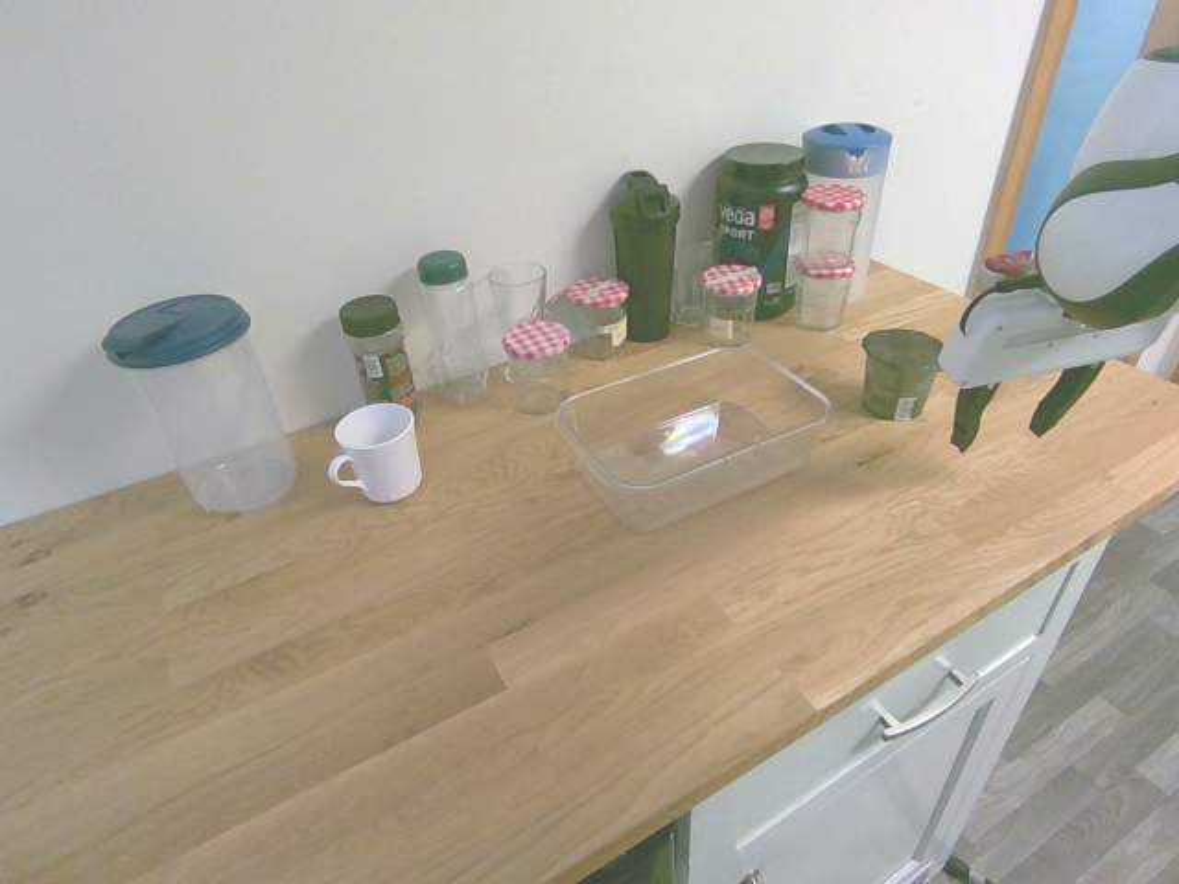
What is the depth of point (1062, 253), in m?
0.446
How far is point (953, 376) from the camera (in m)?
0.612
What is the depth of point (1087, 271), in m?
0.433
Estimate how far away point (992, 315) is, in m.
0.574
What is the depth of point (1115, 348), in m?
0.628
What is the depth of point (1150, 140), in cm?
47.5
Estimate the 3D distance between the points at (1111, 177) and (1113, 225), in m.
0.032
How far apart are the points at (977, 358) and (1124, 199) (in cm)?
19.8
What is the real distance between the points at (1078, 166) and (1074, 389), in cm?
23.0
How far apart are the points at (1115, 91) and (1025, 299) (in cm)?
15.3
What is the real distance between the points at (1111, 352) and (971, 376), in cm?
13.7
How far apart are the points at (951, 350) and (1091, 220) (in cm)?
19.1
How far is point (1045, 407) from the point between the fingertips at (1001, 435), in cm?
4.7
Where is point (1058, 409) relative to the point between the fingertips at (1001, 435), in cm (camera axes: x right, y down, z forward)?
4.1, -2.4, -2.5
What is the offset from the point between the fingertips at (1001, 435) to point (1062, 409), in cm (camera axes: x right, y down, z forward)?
4.4, -2.4, -2.5
